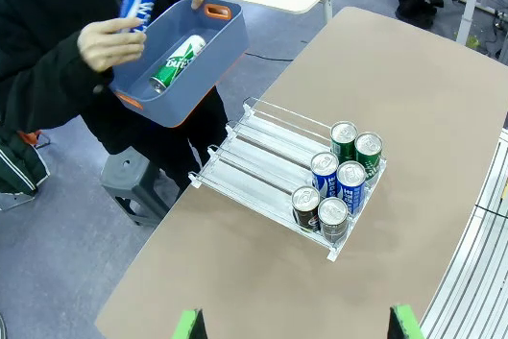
Operator: After mirroring the image left-to-right, which would appear higher, the dark can @ x=306, y=198 or the blue beverage can @ x=137, y=2?
Robot: the blue beverage can
Operator: To slide the blue beverage can @ x=137, y=2 toward the dark can @ x=306, y=198, which way do I push it, left or right, from the camera's view?
Robot: right
Operator: If someone behind the camera can't find the blue beverage can @ x=137, y=2, should I say check to the left or right of the dark can @ x=306, y=198?
Robot: left
